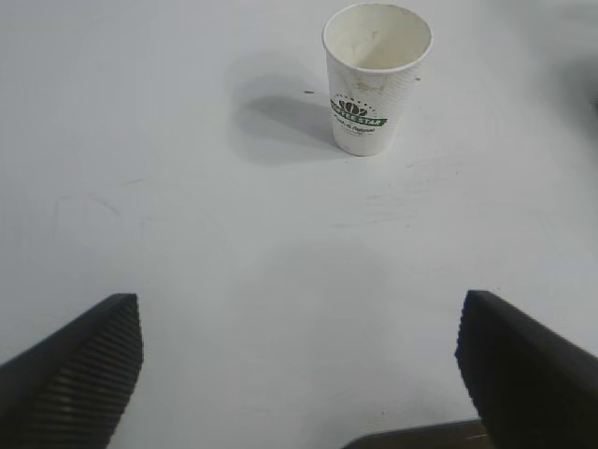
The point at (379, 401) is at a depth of 0.338 m.
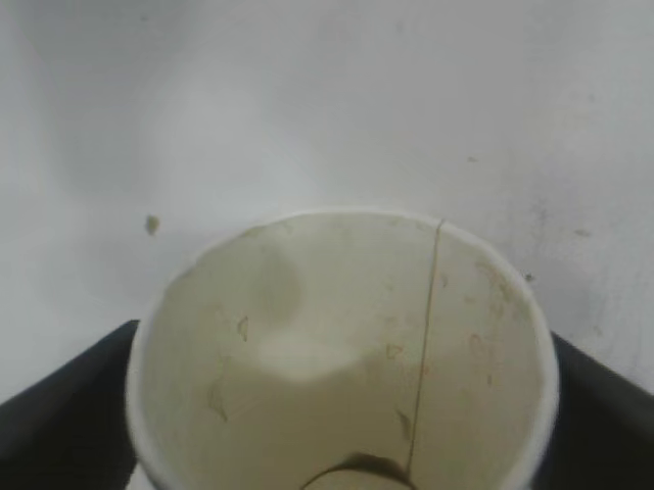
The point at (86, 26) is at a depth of 0.164 m.
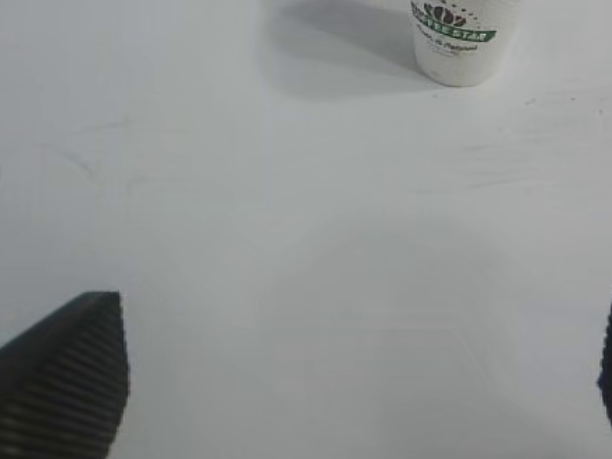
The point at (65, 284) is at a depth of 0.405 m.
